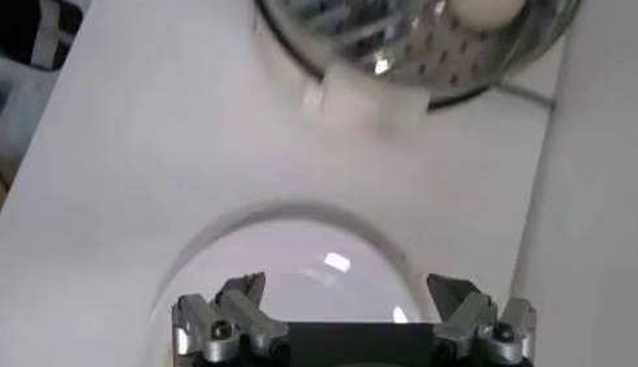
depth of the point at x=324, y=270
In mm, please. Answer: About 498 millimetres.
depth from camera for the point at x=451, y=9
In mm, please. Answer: Its depth is about 410 millimetres.
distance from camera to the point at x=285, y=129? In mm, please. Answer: Maybe 515 millimetres.
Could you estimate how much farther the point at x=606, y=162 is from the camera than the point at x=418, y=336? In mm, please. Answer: Something like 315 millimetres.
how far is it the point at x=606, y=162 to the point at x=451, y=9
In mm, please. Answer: 250 millimetres or so.
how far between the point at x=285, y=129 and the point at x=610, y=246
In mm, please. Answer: Looks like 375 millimetres.
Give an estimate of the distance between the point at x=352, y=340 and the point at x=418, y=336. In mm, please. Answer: Around 25 millimetres, point to point.
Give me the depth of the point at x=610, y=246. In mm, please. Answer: Estimated at 433 millimetres.
